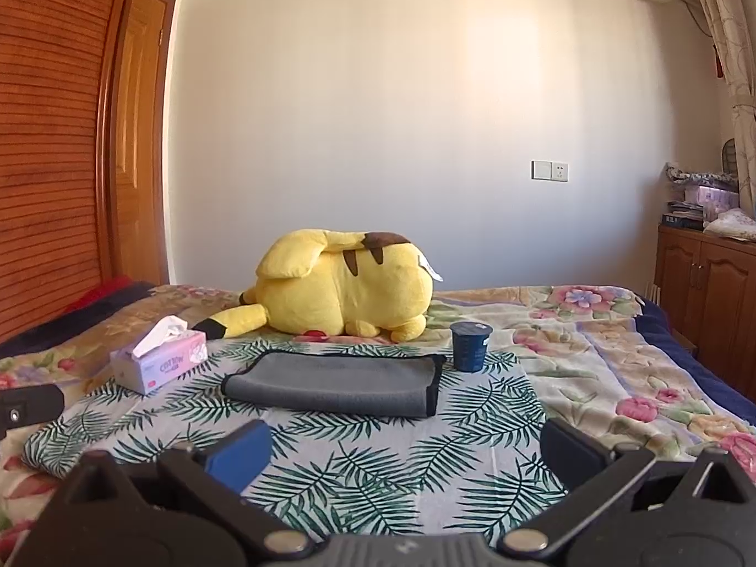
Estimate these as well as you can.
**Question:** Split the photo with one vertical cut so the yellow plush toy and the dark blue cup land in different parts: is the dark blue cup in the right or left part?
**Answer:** right

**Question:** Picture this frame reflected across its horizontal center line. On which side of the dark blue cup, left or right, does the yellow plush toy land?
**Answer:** left

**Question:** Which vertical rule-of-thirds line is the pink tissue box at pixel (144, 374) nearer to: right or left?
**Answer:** left

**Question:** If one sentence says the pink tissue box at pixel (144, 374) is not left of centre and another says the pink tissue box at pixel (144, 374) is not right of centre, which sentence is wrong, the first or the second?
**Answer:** the first

